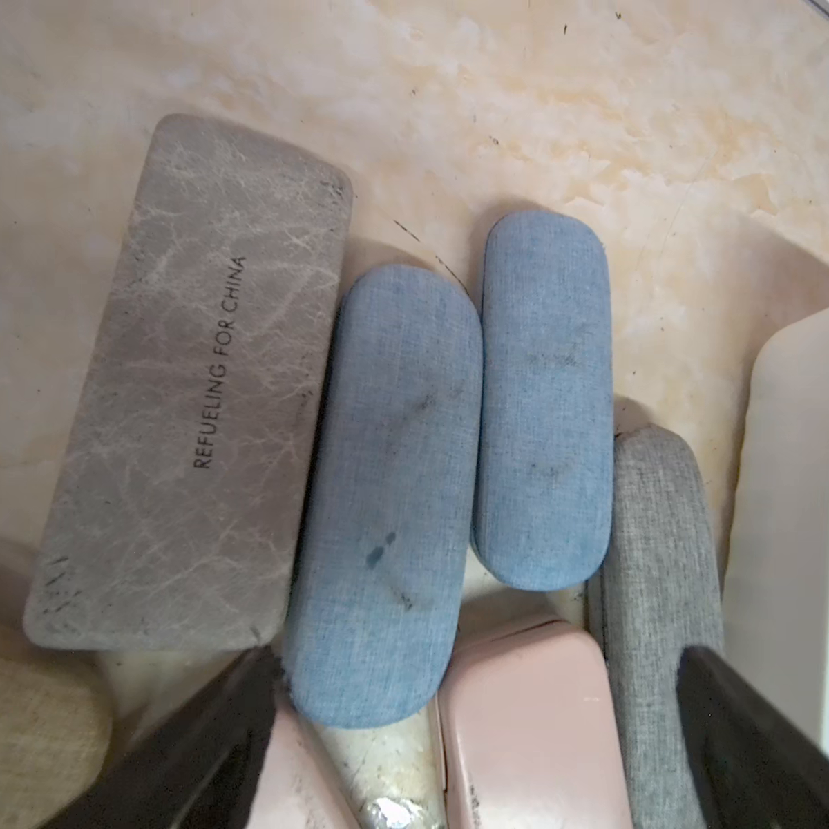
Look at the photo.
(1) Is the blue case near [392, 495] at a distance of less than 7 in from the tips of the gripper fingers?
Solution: yes
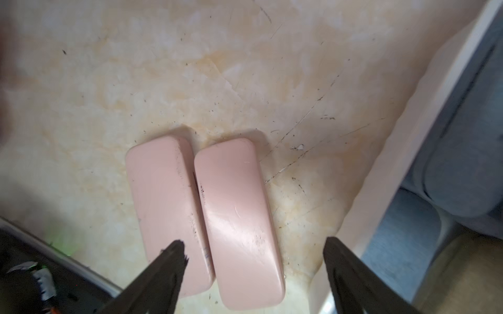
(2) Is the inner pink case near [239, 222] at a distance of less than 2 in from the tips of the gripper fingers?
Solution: no
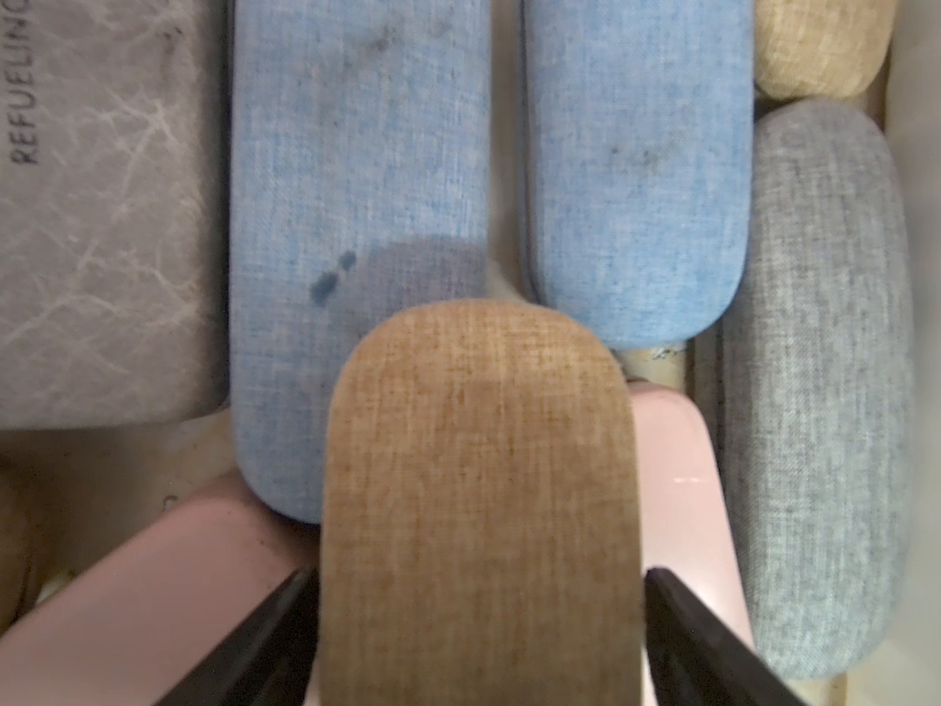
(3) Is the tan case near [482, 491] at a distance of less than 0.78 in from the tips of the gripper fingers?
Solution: no
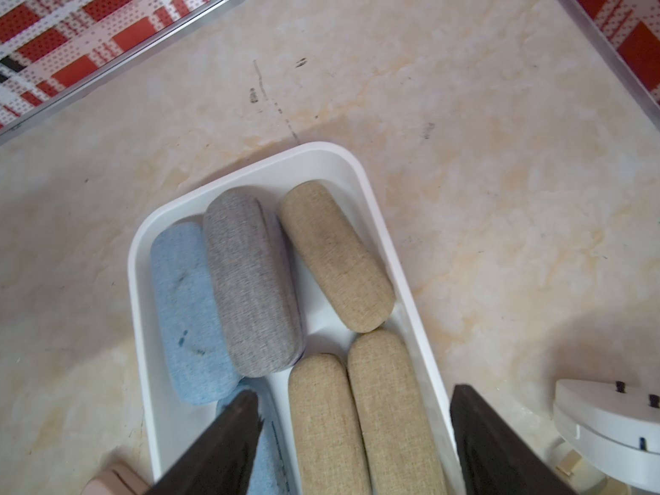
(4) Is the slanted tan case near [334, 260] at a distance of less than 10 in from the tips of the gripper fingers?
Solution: yes
